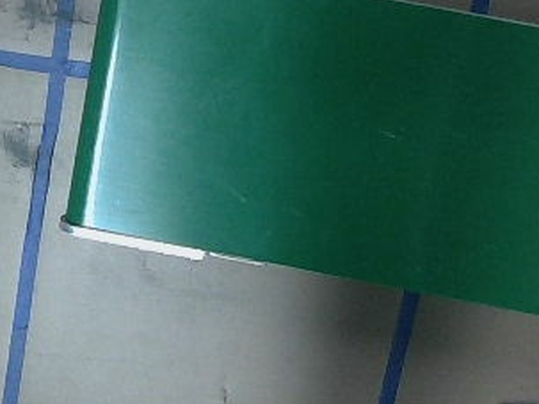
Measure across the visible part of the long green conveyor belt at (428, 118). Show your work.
Physical span ≈ 14.4 cm
Edges: (399, 284), (448, 11)
Span in pixels = sqrt((448 - 399)^2 + (284 - 11)^2) = 277 px
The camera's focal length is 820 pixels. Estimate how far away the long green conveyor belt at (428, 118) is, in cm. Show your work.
Depth = focal length * physical span / span in pixels = 820 * 14.4 / 277 = 42.6 cm
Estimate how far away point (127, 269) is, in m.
0.521
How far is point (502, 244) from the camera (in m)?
0.427
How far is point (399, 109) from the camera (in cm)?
42.2
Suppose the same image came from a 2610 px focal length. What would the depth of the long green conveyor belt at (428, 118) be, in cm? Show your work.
Depth = focal length * physical span / span in pixels = 2610 * 14.4 / 277 = 135.7 cm
